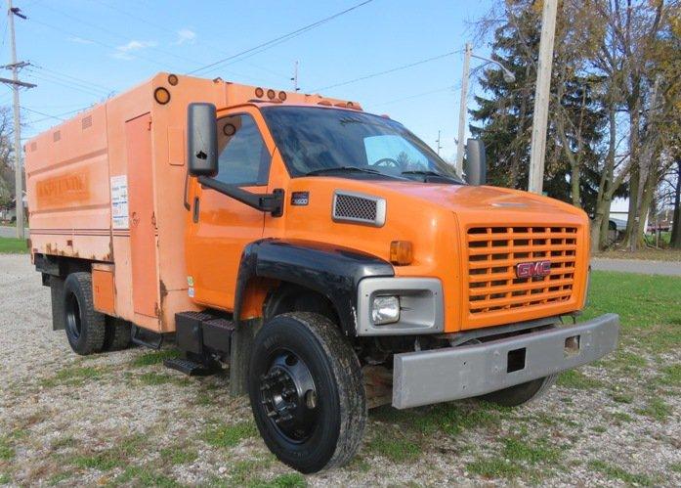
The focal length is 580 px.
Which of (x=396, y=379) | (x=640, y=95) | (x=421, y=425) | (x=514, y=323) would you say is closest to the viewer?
(x=396, y=379)

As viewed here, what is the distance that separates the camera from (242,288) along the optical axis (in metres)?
3.91

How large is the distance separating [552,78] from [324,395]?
901 inches

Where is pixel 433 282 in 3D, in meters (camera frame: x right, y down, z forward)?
(0.48, 0.20, 3.04)

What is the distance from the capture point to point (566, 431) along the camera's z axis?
430 cm

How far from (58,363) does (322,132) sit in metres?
4.13

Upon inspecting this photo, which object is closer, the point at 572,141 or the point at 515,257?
the point at 515,257

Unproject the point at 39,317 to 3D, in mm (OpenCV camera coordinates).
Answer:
(-4667, 1136, 9062)

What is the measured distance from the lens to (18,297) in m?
11.1

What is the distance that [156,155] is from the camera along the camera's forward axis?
15.5ft

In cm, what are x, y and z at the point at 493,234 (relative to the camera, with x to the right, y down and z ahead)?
(85, -5, 325)

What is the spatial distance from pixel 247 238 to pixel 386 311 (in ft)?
4.67

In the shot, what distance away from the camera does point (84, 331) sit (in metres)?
6.36

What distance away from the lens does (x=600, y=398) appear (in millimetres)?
5008

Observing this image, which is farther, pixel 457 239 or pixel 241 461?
pixel 241 461

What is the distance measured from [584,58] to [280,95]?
20.4 m

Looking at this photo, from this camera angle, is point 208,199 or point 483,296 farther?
point 208,199

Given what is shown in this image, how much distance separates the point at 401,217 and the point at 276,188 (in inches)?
40.9

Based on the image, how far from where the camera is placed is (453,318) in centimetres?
311

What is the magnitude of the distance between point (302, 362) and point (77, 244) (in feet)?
13.0

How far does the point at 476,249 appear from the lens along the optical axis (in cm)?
317

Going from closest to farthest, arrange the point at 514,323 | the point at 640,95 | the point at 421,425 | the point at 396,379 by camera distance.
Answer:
1. the point at 396,379
2. the point at 514,323
3. the point at 421,425
4. the point at 640,95

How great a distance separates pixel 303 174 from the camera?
12.7 feet
